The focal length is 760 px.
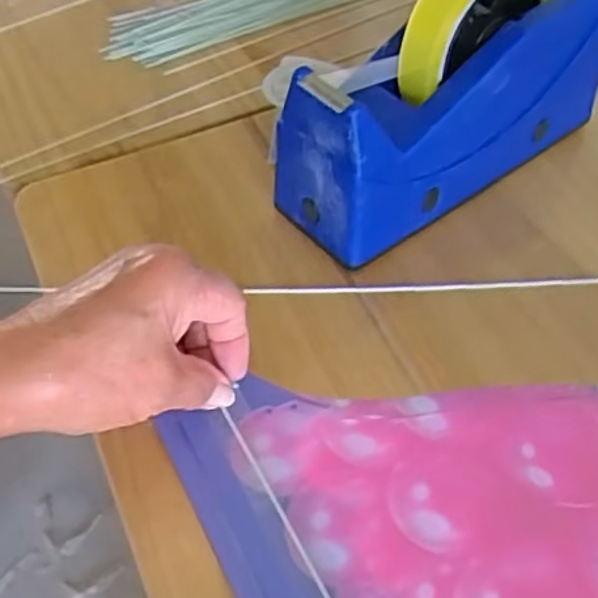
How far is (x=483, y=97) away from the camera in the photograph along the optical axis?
386mm

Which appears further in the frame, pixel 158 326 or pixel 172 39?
pixel 172 39

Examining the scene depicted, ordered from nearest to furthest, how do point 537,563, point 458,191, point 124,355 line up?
1. point 124,355
2. point 537,563
3. point 458,191

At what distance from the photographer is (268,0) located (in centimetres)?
57.8

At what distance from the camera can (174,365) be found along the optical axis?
30.1 centimetres

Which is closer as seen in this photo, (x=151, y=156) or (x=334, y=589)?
(x=334, y=589)

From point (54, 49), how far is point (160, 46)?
83 mm

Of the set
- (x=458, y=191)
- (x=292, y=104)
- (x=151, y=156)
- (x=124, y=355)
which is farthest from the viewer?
(x=151, y=156)

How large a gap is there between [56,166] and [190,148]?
0.282 ft

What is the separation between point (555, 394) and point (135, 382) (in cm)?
19.7

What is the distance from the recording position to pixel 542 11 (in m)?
0.393

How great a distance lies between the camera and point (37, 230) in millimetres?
435

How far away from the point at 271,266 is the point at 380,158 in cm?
8.9

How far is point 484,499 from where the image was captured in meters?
0.328

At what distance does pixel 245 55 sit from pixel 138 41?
79mm

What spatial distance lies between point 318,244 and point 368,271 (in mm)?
31

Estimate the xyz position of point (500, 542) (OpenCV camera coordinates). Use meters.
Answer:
(0.083, 0.100, 0.317)

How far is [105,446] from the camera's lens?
350mm

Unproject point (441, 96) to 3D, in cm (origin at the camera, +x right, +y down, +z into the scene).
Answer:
(7.3, -10.3, 38.3)

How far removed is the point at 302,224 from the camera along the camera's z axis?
417 millimetres

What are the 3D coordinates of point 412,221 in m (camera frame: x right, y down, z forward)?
(0.062, -0.042, 0.412)

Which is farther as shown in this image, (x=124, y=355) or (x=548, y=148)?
(x=548, y=148)

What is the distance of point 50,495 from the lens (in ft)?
2.879
